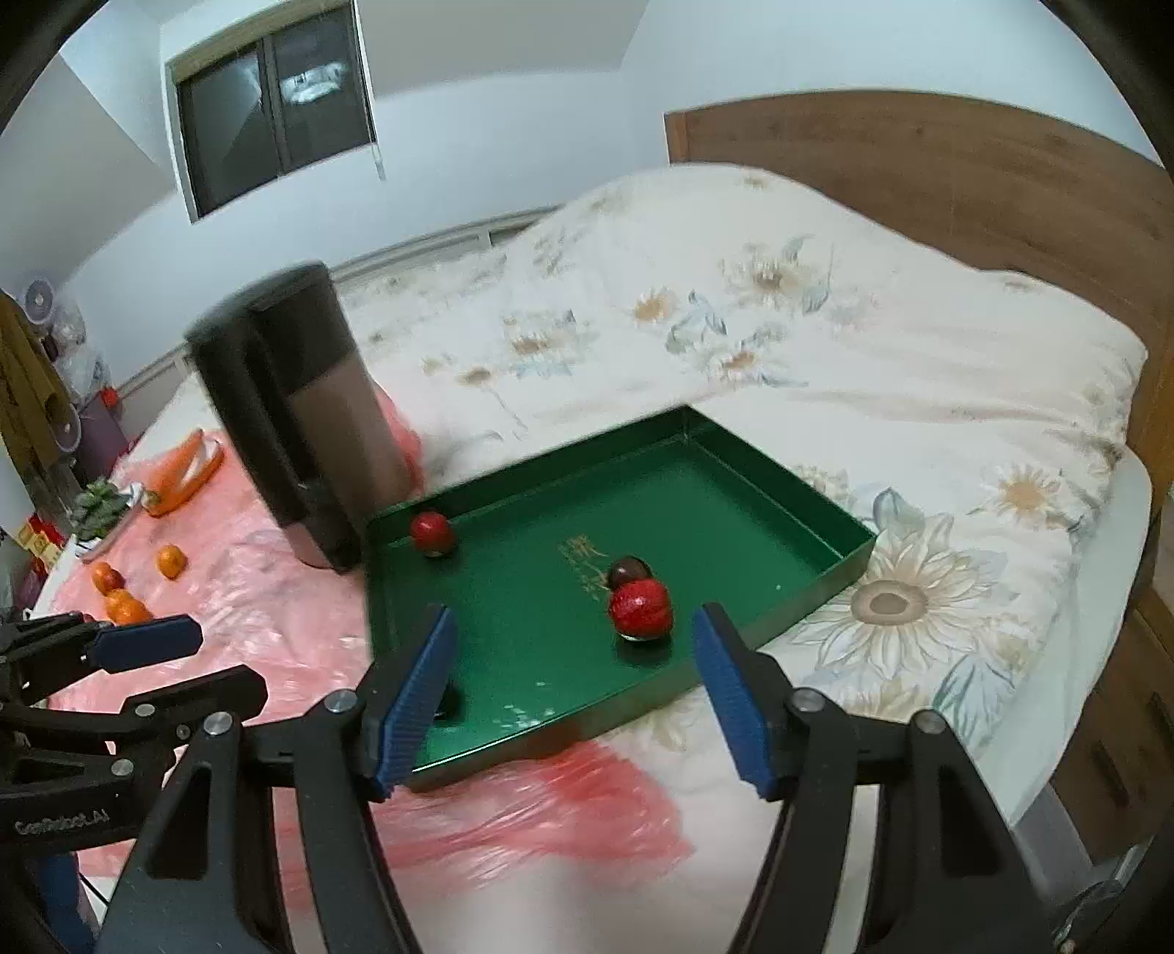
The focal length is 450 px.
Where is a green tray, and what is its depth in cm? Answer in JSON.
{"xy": [723, 525], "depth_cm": 31.1}
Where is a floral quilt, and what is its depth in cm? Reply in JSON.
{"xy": [952, 402], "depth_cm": 33.2}
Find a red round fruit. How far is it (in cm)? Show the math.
Pixel: (642, 607)
Opposite edges: (609, 613), (670, 606)
Apparent size = √((670 − 609)² + (613 − 606)²) = 61 px
True size ≈ 3.3 cm
Depth = focal length × true size ÷ apparent size = 450 × 3.3 ÷ 61 = 24.3 cm
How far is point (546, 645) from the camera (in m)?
0.253
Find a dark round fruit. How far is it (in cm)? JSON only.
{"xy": [629, 568], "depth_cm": 25.8}
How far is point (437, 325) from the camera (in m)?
0.790
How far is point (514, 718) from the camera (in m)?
0.216
